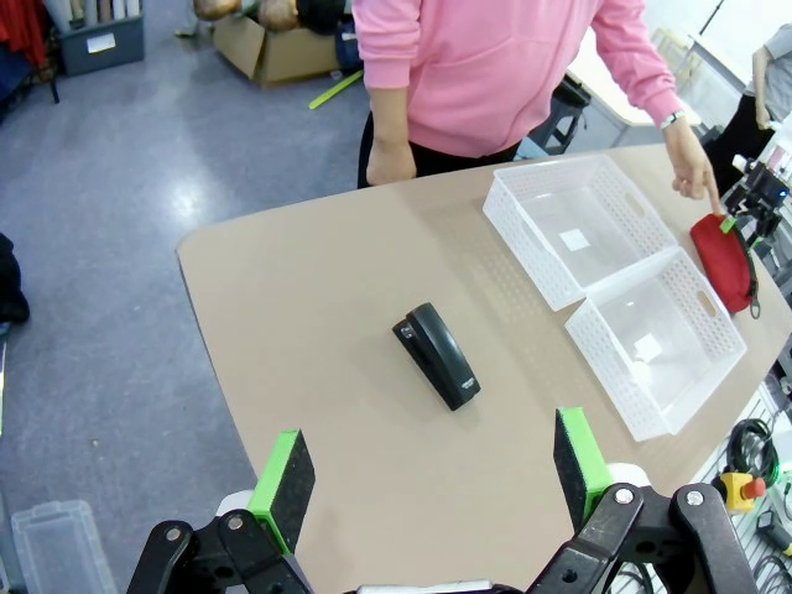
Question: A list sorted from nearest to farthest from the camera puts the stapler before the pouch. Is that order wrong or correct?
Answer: correct

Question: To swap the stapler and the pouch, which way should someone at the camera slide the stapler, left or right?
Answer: right

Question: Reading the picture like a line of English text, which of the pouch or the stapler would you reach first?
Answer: the stapler

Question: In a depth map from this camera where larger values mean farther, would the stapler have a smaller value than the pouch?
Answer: yes

